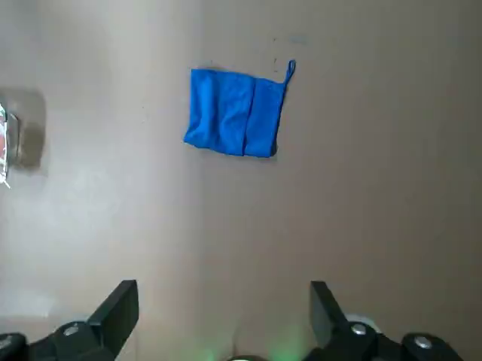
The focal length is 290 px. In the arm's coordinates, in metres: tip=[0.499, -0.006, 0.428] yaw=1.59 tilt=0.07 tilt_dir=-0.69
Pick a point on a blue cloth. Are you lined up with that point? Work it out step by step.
Blue cloth: at (236, 107)
Going straight down, the gripper lands at: (248, 172)
Error right in the picture ≈ -0.022 m
Error up in the picture ≈ 0.124 m
Picture right, in the arm's axes = (cos(yaw), sin(yaw)) = (cos(1.59), sin(1.59)) = (-0.019, 1.000)
Picture up, in the arm's axes = (-sin(yaw), cos(yaw)) = (-1.000, -0.019)
Move = error right * picture right + error up * picture up = -0.022 * (-0.019, 1.000) + 0.124 * (-1.000, -0.019) = (-0.124, -0.024) m
Target = tip + move = (0.499, -0.006) + (-0.124, -0.024) = (0.375, -0.030) m
Distance to move = sqrt((-0.124)^2 + (-0.024)^2) = 0.126 m
Lined up (within 0.02 m)? 0.126 >= 0.02, so no
